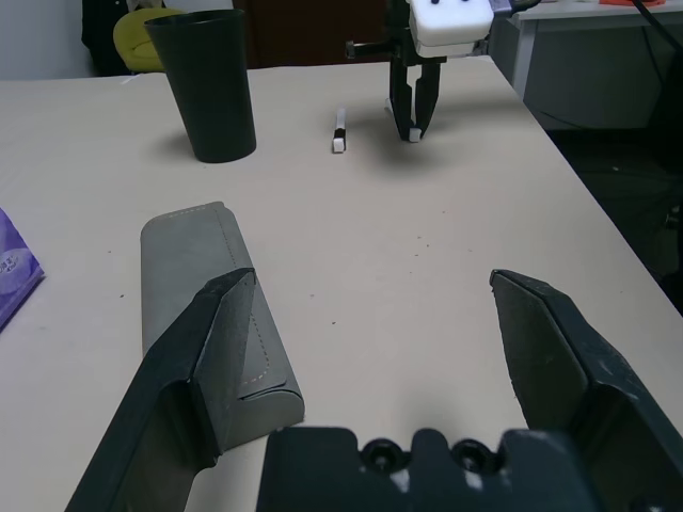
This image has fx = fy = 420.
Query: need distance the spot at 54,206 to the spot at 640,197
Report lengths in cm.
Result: That's roughly 192.4 cm.
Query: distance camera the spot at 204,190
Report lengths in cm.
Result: 34.8 cm.
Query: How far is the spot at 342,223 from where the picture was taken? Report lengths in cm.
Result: About 29.1 cm.
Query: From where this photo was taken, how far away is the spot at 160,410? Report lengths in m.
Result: Estimated at 0.074 m.
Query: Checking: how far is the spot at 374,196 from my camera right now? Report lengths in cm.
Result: Somewhere near 31.8 cm.
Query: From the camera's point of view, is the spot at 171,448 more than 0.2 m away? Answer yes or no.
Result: no
